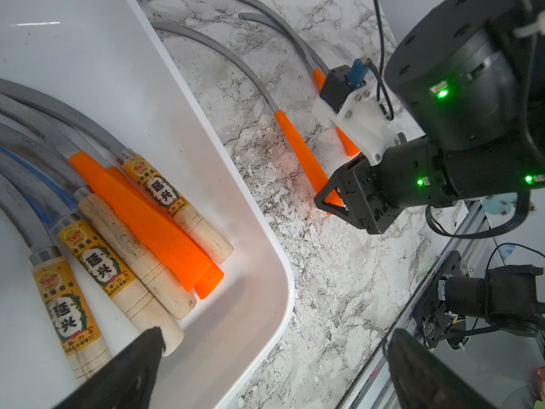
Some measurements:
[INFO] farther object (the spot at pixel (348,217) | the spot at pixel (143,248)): the spot at pixel (348,217)
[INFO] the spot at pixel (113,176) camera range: 200 millimetres
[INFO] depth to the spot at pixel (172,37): 277 millimetres
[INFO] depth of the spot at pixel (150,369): 84 millimetres
